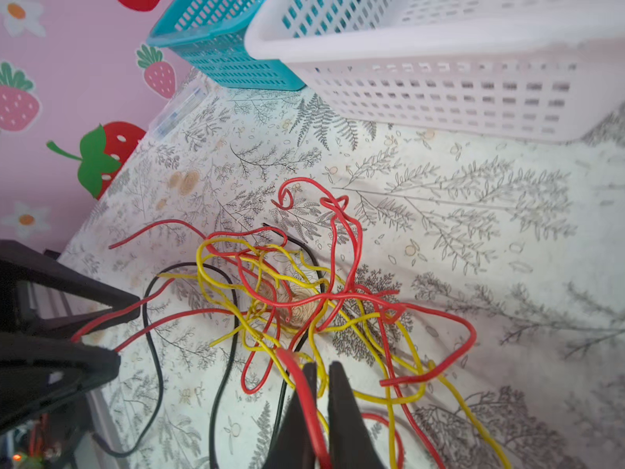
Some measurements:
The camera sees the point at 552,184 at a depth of 16 centimetres.
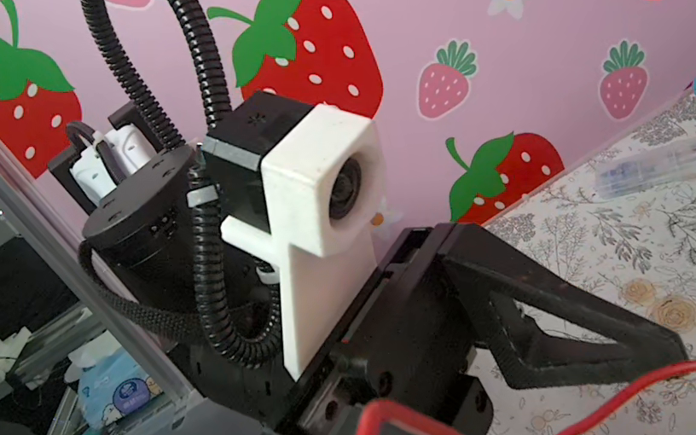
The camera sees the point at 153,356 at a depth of 77 centimetres.
